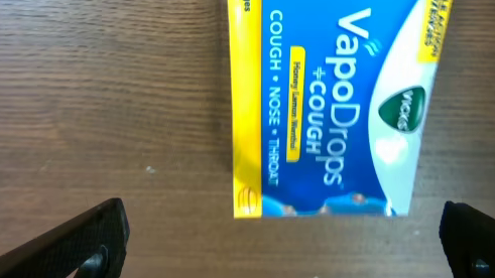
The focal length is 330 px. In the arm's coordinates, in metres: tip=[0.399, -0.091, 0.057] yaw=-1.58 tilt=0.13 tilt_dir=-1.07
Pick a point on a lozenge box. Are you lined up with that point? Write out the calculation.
Lozenge box: at (331, 83)
Where the gripper would land: (281, 146)
Gap right in the picture ≈ 0.019 m
Gap up in the picture ≈ 0.027 m
Picture right, in the arm's axes = (cos(yaw), sin(yaw)) = (cos(-1.58), sin(-1.58)) = (-0.009, -1.000)
Picture up, in the arm's axes = (-sin(yaw), cos(yaw)) = (1.000, -0.009)
Move = gap right × picture right + gap up × picture up = 0.019 × (-0.009, -1.000) + 0.027 × (1.000, -0.009) = (0.027, -0.019) m
New position = tip + move = (0.399, -0.091) + (0.027, -0.019) = (0.426, -0.110) m
Distance to move = √(0.027² + (-0.019)²) = 0.033 m
Lined up (within 0.02 m)? 0.033 ≥ 0.02, so no
